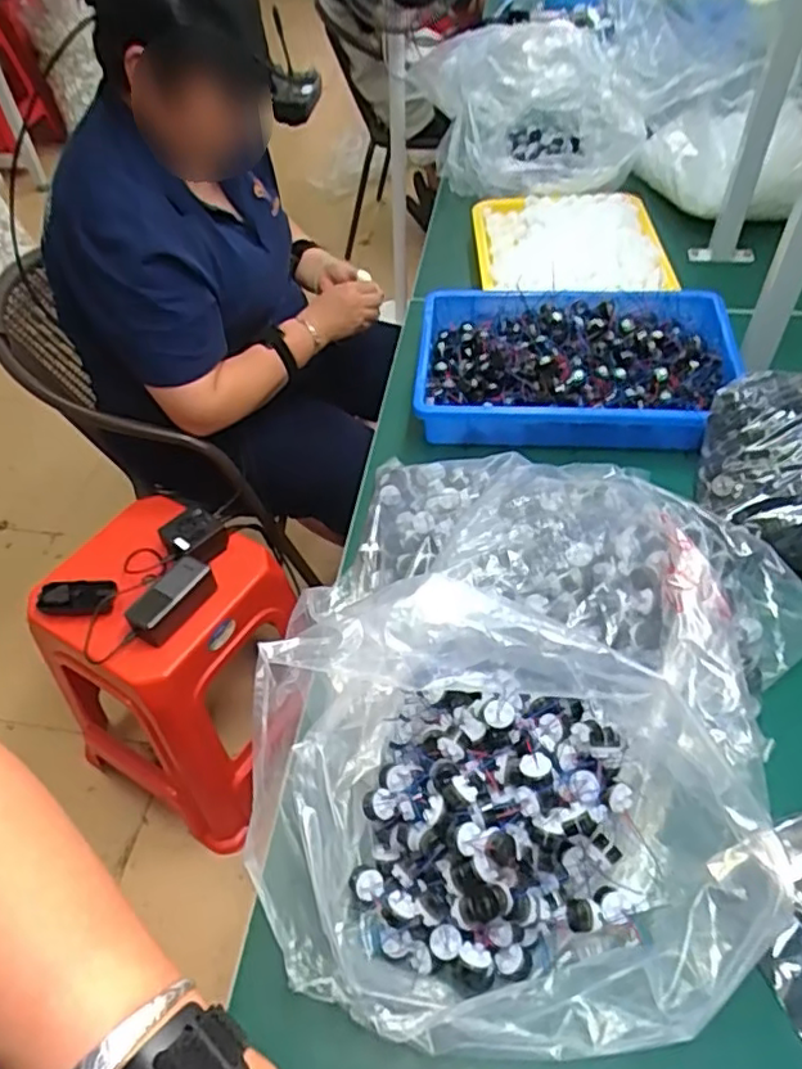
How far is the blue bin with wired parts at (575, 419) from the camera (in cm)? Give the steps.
Edges: (416, 370), (741, 370)
True size ≈ 39.5 cm
Size in pixels = 741 - 416 = 325 px
Focal length ≈ 720 px
Distance = focal length * true size / size in pixels = 720 * 39.5 / 325 = 87.5 cm
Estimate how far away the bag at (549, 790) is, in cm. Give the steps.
Edges: (246, 852), (782, 852)
True size ≈ 35.6 cm
Size in pixels = 782 - 246 = 536 px
Distance = focal length * true size / size in pixels = 720 * 35.6 / 536 = 47.8 cm
